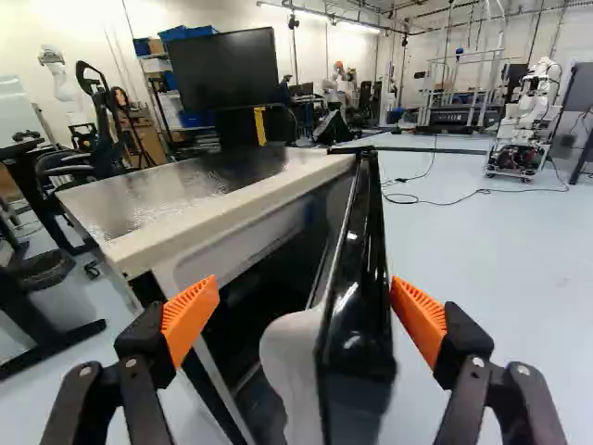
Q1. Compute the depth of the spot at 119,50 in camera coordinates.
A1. Around 3.566 metres.

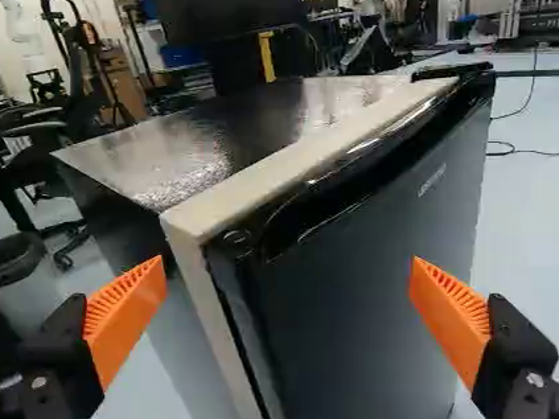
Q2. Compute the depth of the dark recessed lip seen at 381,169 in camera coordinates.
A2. Around 0.245 metres.

